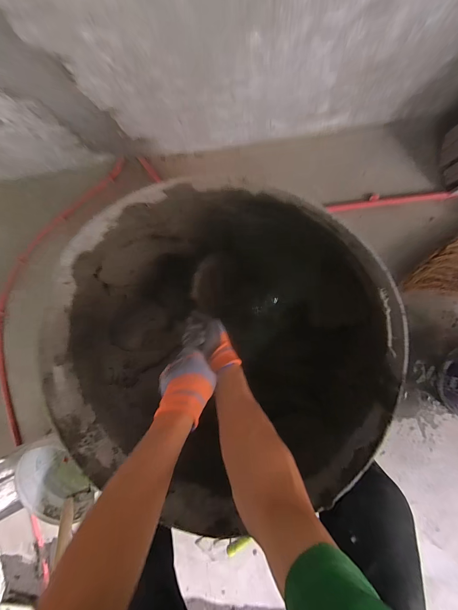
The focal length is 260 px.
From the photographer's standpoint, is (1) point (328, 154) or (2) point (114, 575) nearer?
(2) point (114, 575)

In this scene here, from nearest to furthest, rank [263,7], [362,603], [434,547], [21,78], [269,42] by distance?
[362,603]
[263,7]
[269,42]
[21,78]
[434,547]

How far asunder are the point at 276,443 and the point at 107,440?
0.36 meters

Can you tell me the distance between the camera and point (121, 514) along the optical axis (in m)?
0.27

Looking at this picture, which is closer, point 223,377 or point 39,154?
point 223,377

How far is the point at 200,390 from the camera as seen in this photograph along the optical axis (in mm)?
396

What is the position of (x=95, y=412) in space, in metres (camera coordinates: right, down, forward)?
(-0.272, 0.217, 0.543)

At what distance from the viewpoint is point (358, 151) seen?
677 mm

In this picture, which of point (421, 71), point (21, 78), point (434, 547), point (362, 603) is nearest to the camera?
point (362, 603)

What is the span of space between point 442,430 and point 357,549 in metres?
0.60

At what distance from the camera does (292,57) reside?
0.43m

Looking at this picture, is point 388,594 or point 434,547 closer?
point 388,594

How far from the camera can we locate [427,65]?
1.554 ft

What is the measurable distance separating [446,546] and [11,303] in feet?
5.45

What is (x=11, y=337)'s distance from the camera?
3.143 feet

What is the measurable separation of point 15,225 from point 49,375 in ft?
2.42

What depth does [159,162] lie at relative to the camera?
78.0cm

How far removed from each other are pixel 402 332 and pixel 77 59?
660 mm

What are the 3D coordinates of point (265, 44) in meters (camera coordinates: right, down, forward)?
(0.060, -0.424, 0.399)

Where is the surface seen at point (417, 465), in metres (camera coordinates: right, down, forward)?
(0.590, 0.500, 0.816)

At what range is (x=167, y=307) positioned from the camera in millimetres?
666

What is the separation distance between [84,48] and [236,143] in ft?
1.35

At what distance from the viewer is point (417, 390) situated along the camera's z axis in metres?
0.78
